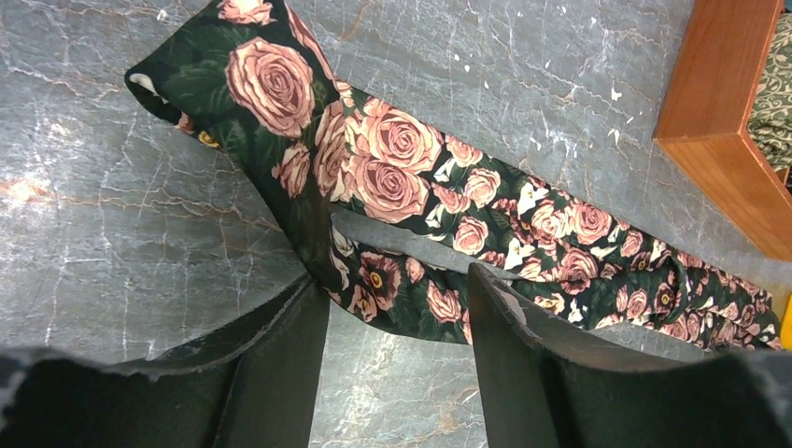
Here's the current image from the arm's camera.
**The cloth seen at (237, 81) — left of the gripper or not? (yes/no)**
Yes

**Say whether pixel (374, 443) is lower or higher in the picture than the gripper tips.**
Pixel (374, 443) is lower in the picture.

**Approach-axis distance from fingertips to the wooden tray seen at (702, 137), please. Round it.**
0.12 m.

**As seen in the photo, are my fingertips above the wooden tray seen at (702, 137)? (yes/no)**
No.

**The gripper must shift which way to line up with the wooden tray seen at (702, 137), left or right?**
Hmm, right.

